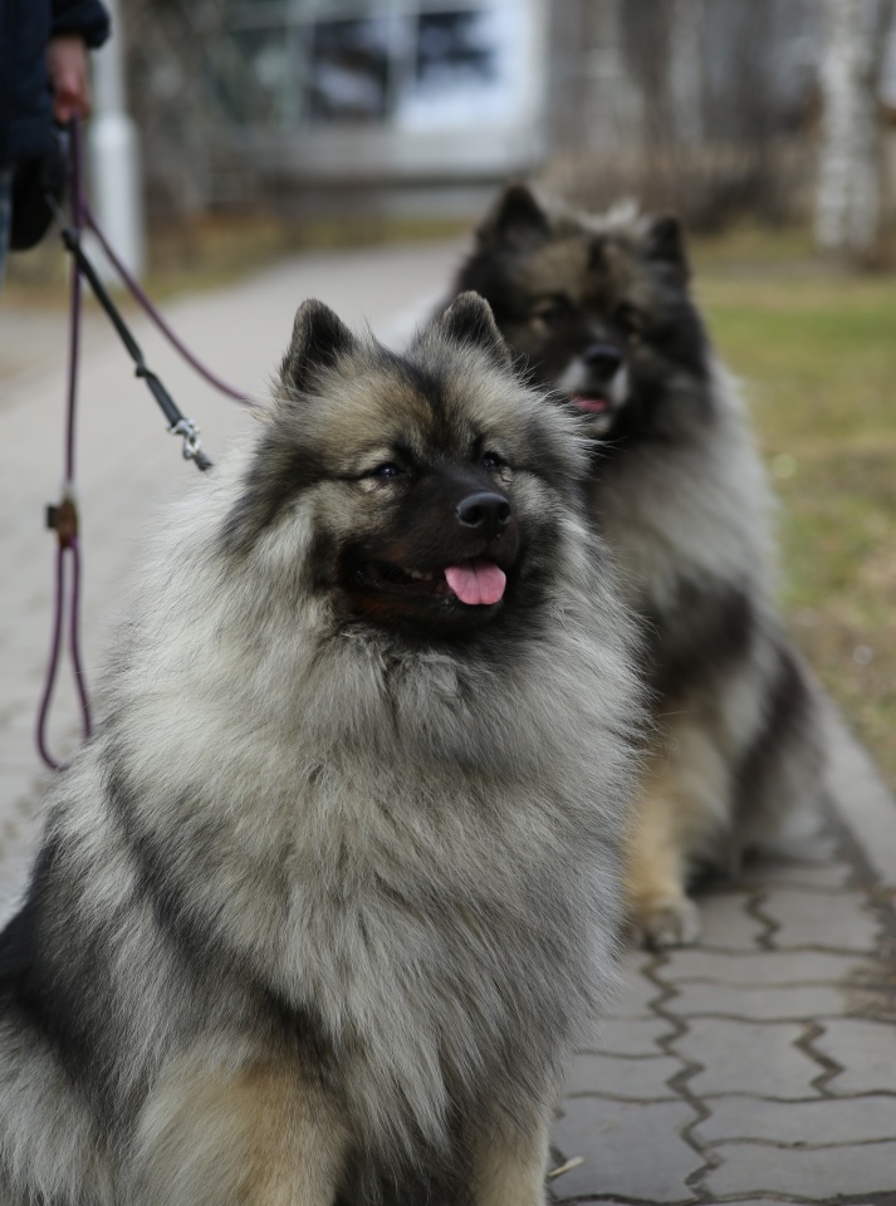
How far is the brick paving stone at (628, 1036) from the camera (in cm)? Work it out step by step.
Endpoints: (594, 1031), (673, 1031)
Physical size ~ 19.9 cm
Size in the image = 673 - 594 = 79 px
Focal length ~ 1520 px
Depth = focal length * physical size / size in the image = 1520 * 19.9 / 79 = 382.9 cm
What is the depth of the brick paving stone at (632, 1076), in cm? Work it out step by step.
Endpoints: (570, 1066), (682, 1069)
Physical size ~ 26.9 cm
Size in the image = sqrt((682 - 570)**2 + (1069 - 1066)**2) = 112 px
Depth = focal length * physical size / size in the image = 1520 * 26.9 / 112 = 365.1 cm
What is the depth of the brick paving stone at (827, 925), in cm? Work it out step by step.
Endpoints: (762, 912), (876, 918)
Physical size ~ 33.6 cm
Size in the image = sqrt((876 - 762)**2 + (918 - 912)**2) = 114 px
Depth = focal length * physical size / size in the image = 1520 * 33.6 / 114 = 448.0 cm
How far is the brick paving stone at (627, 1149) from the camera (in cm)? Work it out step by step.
Endpoints: (559, 1150), (694, 1150)
Physical size ~ 29.4 cm
Size in the image = 694 - 559 = 135 px
Depth = focal length * physical size / size in the image = 1520 * 29.4 / 135 = 331.0 cm
